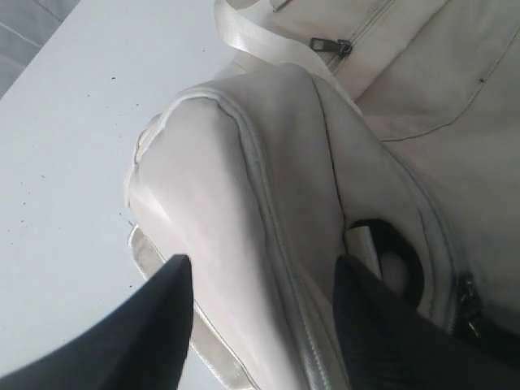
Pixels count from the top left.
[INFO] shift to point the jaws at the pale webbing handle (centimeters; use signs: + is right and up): (-1, 7)
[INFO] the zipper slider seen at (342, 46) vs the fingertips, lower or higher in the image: higher
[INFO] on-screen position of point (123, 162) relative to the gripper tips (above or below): above
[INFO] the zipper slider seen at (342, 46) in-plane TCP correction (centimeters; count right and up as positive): (6, 6)
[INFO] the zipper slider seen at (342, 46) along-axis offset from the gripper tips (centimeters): 23
